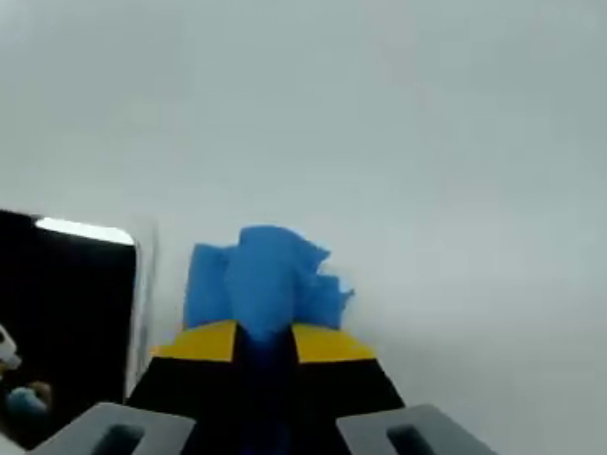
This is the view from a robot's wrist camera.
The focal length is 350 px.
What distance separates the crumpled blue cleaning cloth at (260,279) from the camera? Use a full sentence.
The distance from the camera to the crumpled blue cleaning cloth at (260,279) is 11 cm.
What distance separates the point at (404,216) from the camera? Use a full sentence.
The distance from the camera to the point at (404,216) is 17 cm.
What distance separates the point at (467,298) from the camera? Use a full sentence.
The distance from the camera to the point at (467,298) is 16 cm.
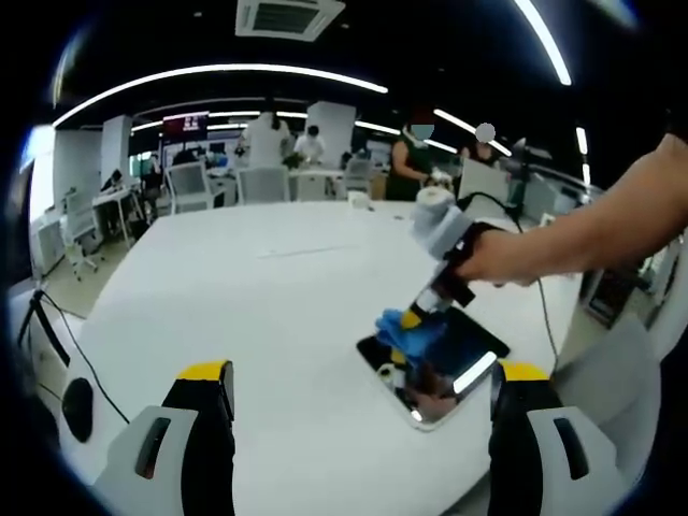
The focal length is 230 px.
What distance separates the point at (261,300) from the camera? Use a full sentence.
The distance from the camera to the point at (261,300) is 38 cm.
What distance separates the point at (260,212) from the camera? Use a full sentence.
The distance from the camera to the point at (260,212) is 92 cm.
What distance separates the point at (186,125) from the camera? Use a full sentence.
The distance from the camera to the point at (186,125) is 175 cm.
